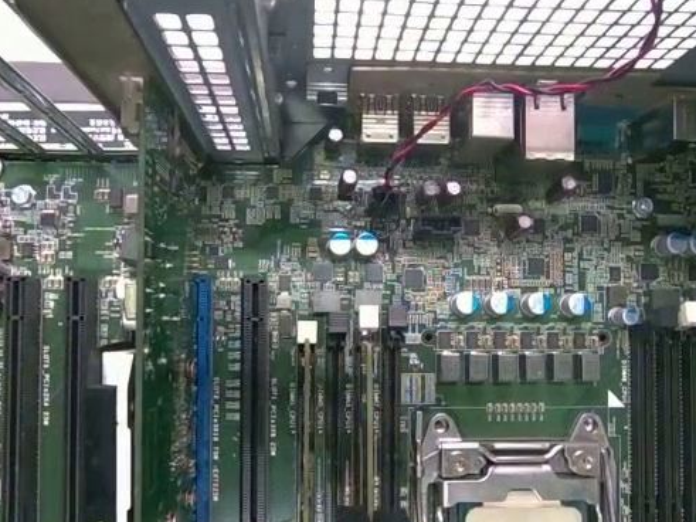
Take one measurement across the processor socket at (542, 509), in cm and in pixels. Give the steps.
Actual size ~ 7.4 cm
Edges: (416, 509), (618, 509)
Size in the image = 618 - 416 = 202 px
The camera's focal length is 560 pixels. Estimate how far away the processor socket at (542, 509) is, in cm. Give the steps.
Distance = focal length * actual size / size in the image = 560 * 7.4 / 202 = 20.5 cm
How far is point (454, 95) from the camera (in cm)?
18.9
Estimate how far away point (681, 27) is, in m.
0.15
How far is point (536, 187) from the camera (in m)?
0.21
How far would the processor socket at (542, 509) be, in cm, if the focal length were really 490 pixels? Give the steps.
Distance = focal length * actual size / size in the image = 490 * 7.4 / 202 = 18.0 cm
